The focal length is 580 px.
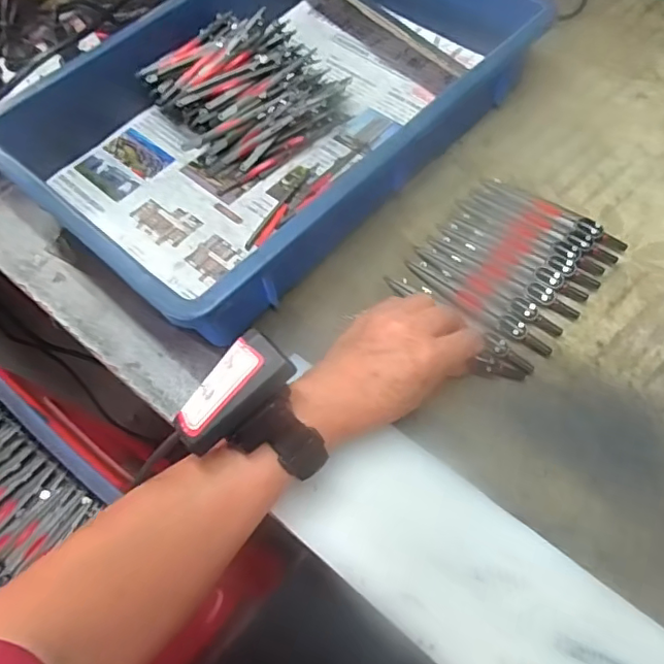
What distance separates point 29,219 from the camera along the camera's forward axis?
0.53 metres

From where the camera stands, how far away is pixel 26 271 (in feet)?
1.65

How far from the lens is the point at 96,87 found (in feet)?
1.76

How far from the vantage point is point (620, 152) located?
504 millimetres

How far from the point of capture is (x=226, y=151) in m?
0.52

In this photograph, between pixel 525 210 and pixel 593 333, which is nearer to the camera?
pixel 593 333

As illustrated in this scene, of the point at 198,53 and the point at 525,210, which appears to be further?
the point at 198,53

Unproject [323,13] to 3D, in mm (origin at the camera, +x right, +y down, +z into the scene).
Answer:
(-8, -346, 632)

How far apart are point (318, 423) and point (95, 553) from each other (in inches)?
5.18

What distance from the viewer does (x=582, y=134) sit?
0.52 m

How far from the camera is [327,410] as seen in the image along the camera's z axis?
0.35 meters

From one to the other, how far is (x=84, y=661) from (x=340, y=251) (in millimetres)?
325

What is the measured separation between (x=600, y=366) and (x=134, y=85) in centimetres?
47.8

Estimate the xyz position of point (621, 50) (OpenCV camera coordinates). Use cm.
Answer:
(28.9, -28.1, 55.9)

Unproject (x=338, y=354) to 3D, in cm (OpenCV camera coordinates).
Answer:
(0.5, 1.4, 37.5)

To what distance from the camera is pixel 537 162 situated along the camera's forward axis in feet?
1.67

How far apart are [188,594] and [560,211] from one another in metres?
0.39

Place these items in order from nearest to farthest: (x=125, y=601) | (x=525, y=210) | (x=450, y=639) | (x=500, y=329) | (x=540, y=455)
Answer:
1. (x=125, y=601)
2. (x=450, y=639)
3. (x=540, y=455)
4. (x=500, y=329)
5. (x=525, y=210)

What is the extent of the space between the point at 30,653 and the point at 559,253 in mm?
407

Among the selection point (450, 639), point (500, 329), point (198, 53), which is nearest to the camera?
point (450, 639)

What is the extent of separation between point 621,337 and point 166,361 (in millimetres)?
341

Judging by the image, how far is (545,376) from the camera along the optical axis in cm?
40.4

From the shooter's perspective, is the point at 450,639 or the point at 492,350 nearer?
the point at 450,639
